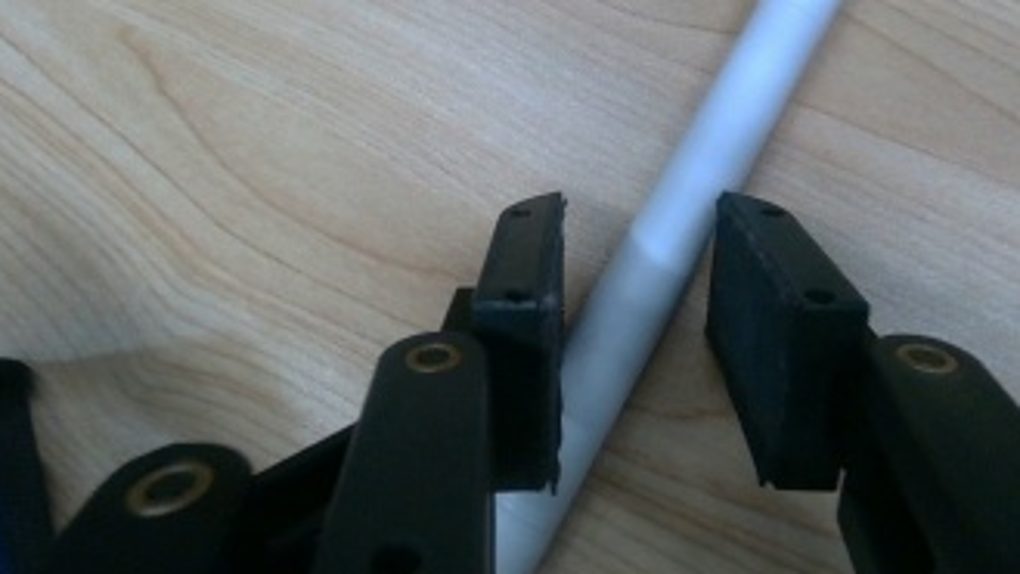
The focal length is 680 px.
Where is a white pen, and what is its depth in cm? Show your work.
Location: (634, 296)
Edges: (640, 216), (702, 250)
Size in pixels = √((702 - 640)² + (250 - 216)²) = 71 px
True size ≈ 1.1 cm
Distance from the camera = focal length · true size / size in pixels = 680 · 1.1 / 71 = 10.5 cm
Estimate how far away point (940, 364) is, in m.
0.07
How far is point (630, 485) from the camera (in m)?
0.10
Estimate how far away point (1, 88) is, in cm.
13.6
